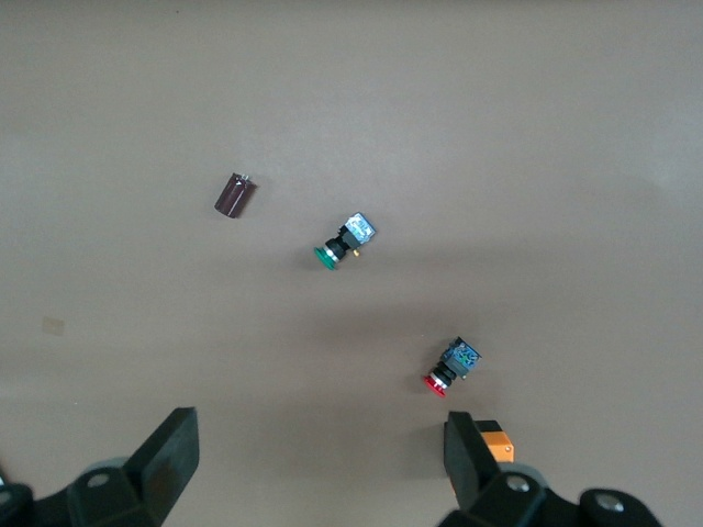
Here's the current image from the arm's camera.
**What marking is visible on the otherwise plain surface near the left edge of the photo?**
A faint tan rectangular patch

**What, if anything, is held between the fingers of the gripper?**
Nothing

**please estimate depth for the purple cylinder @ (235, 194)
Give it in centimeters. Digits only.**
53.1

**Measure the straight-line distance from the green-capped switch @ (343, 244) to the orange box @ (500, 444). Give it in centimeters. Digits only.**
32.9

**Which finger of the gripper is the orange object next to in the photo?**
The orange object is next to the right finger of the gripper.

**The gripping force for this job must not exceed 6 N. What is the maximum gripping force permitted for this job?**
6 N

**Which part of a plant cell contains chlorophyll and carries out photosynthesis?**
The chloroplast

